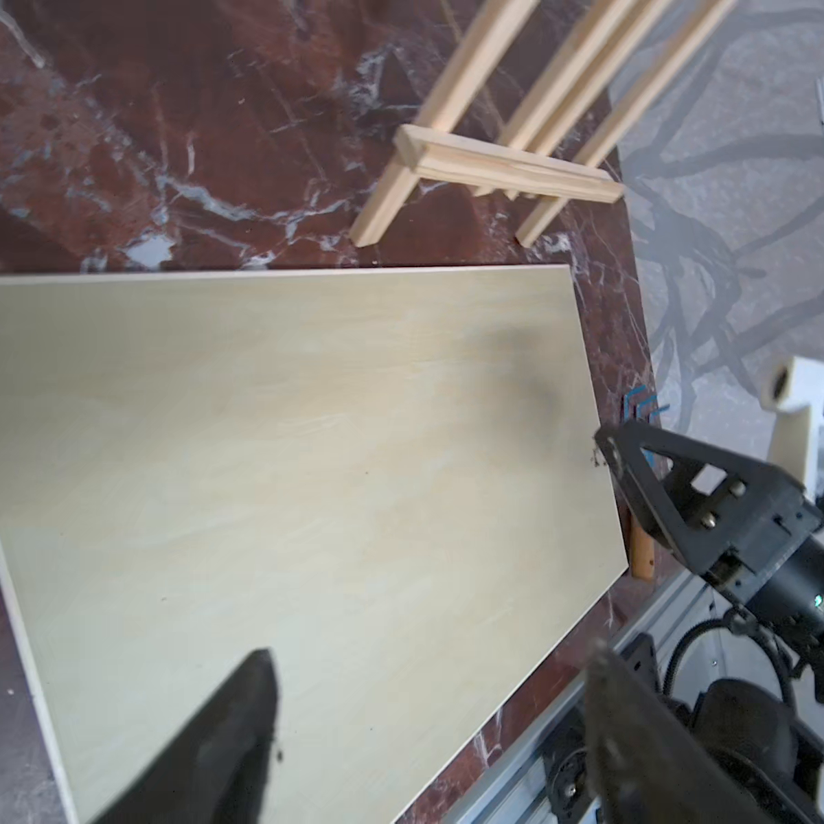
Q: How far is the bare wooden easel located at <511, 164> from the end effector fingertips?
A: 25.7 centimetres away.
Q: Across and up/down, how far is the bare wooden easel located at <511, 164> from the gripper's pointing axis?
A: Go 4.8 centimetres to the right and 8.6 centimetres up.
